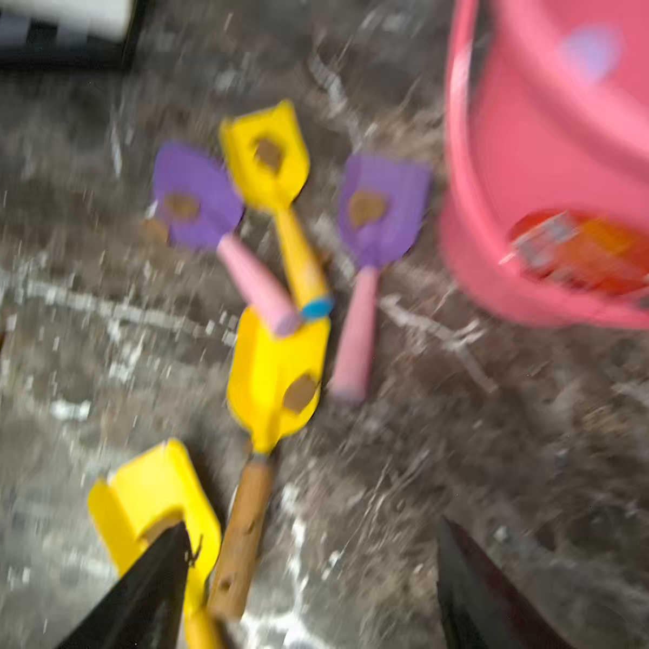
**right or left: to end up in the horizontal centre of the frame, which way does the bucket at <637, 154> move?**
left

**compared to the bucket at <637, 154>, is the purple trowel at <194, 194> farther from or closer to the camera?**
farther

**In the camera image, which side of the purple trowel is the gripper on: left or right?**
right

**Based on this camera view, which vertical direction (down or up) increases the gripper's clearance from the bucket at <637, 154>?**
down

**Should the gripper be moved down or up in the picture so that it moves toward the purple trowel?**
up

